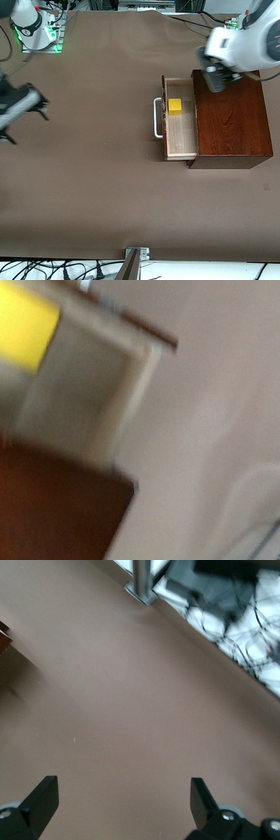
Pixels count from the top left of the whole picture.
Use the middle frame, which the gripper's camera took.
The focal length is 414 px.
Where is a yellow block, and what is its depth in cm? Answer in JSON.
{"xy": [16, 325], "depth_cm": 30.3}
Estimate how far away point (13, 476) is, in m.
0.286
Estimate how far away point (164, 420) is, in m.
0.578
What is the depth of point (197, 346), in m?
0.571
